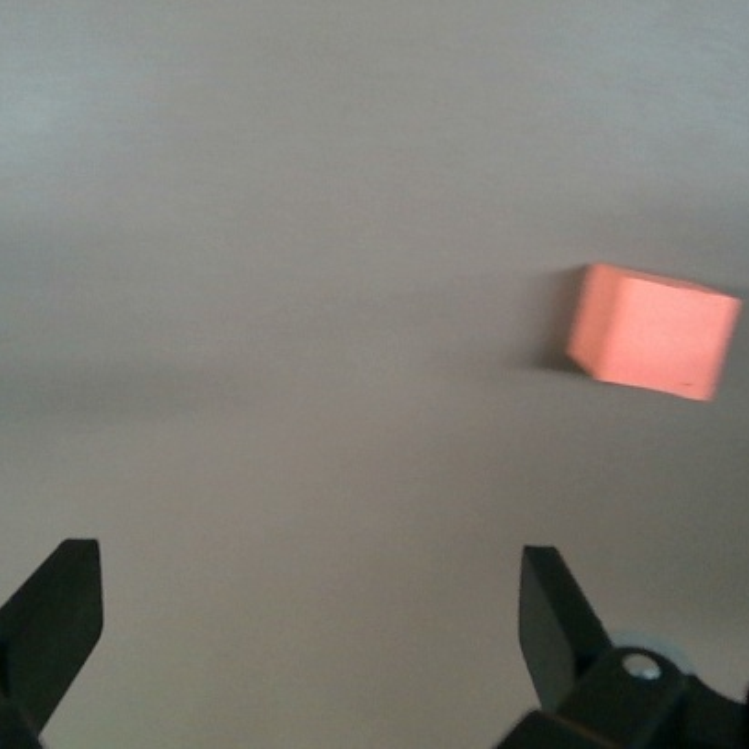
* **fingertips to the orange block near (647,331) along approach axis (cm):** 22.5
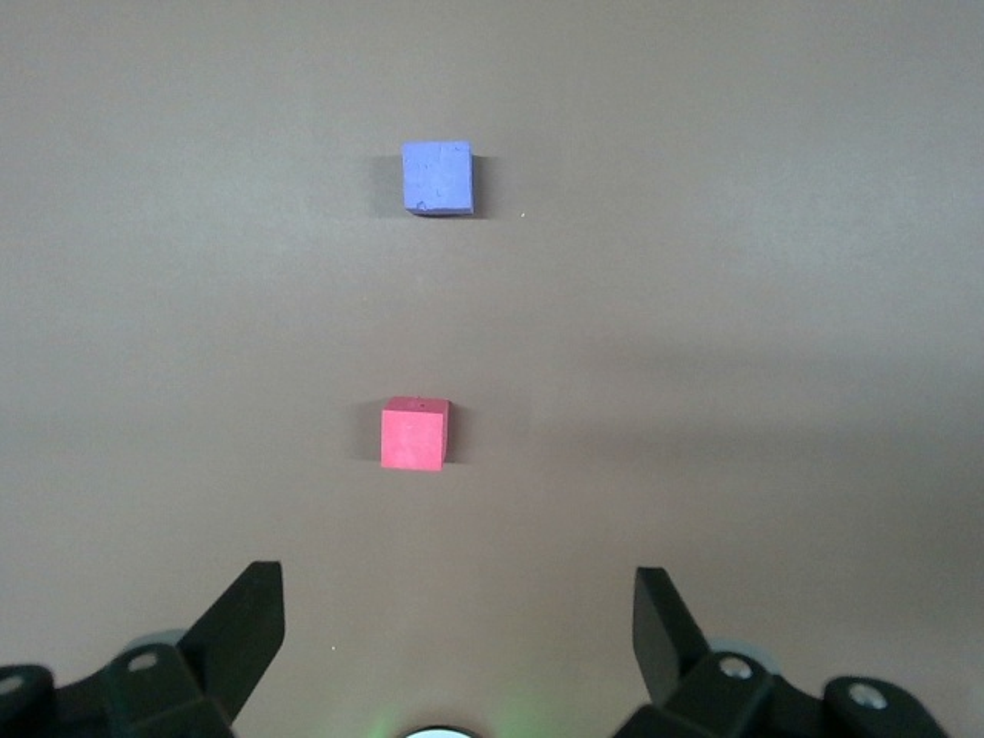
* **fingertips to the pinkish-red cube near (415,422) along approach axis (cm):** 42.0
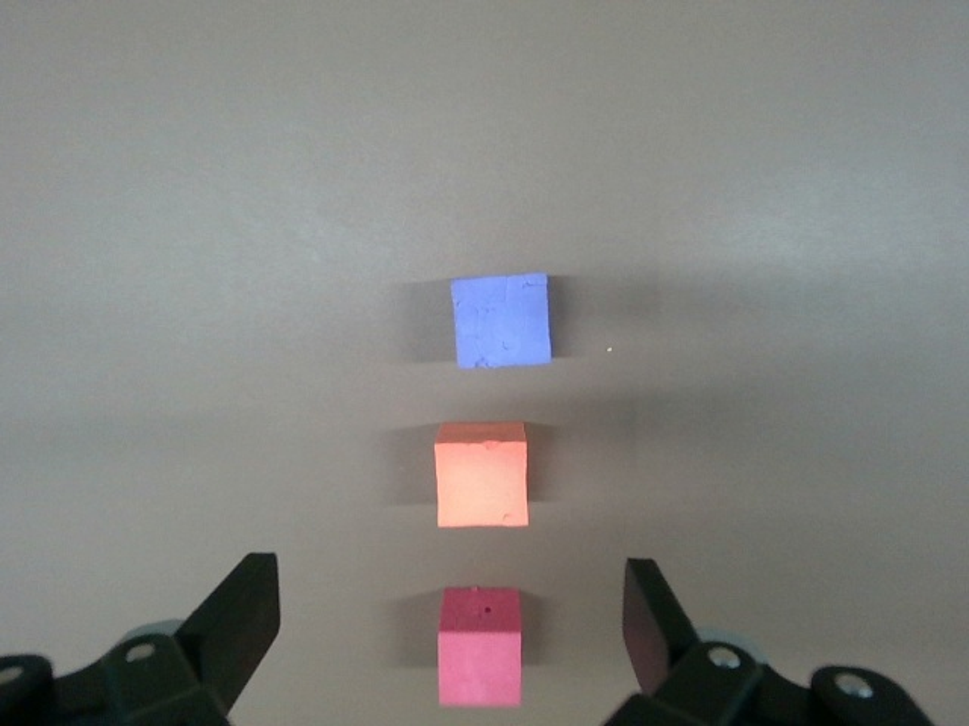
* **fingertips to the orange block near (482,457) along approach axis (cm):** 23.0
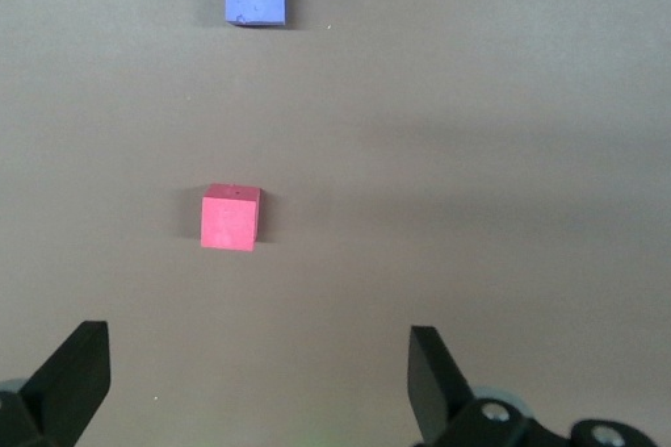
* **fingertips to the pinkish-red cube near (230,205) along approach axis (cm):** 40.6
